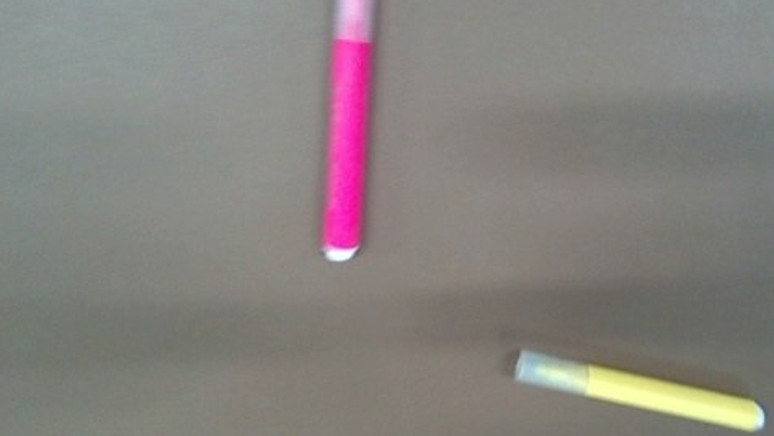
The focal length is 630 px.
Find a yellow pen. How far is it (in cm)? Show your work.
Location: (642, 391)
Edges: (515, 363), (765, 418)
Size in the image = sqrt((765 - 515)^2 + (418 - 363)^2) = 256 px
Physical size: about 13.6 cm
Distance from the camera = focal length * physical size / size in the image = 630 * 13.6 / 256 = 33.5 cm
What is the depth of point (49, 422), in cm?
32.4
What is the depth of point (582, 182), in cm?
29.7
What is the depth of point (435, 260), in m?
0.306
